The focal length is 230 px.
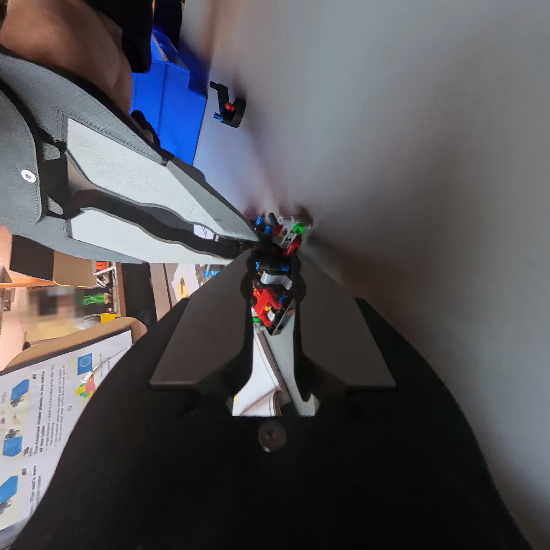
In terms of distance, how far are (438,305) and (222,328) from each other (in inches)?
3.49

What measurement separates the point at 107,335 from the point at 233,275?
1.439ft

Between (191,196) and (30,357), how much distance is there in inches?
19.87

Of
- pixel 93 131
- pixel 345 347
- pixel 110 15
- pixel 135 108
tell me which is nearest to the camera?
pixel 345 347

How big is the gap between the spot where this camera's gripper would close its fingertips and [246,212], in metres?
0.086

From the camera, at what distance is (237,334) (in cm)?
7.9

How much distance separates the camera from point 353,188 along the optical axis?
127 millimetres

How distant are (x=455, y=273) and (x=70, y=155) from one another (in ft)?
0.577

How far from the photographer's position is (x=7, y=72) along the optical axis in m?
0.088

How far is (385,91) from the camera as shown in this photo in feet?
0.365

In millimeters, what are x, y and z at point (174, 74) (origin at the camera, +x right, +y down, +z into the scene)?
(-109, -219, 251)

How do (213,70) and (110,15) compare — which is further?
(213,70)

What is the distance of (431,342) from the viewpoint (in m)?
0.099

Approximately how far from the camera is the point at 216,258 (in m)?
0.147

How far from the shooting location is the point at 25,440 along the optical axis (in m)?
0.342

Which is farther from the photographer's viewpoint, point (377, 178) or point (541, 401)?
point (377, 178)

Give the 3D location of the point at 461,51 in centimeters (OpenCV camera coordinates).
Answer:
(7.1, -8.5, 8.8)

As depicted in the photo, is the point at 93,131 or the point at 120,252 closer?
the point at 93,131

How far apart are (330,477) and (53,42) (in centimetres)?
18.8

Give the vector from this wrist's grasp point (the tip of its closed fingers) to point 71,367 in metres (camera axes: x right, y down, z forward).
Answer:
(-0.347, 0.172, 0.241)

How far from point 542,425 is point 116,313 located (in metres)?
2.138

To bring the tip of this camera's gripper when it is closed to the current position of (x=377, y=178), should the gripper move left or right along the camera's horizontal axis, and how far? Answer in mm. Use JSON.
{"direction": "right", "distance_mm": 52}

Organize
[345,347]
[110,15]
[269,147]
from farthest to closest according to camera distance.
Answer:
[269,147]
[110,15]
[345,347]

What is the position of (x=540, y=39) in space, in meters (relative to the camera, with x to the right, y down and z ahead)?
(0.083, -0.074, 0.072)

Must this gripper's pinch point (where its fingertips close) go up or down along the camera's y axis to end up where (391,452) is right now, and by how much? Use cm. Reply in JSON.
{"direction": "down", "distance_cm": 5.1}

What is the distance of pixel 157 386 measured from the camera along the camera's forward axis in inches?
2.49

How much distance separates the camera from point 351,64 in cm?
12.5
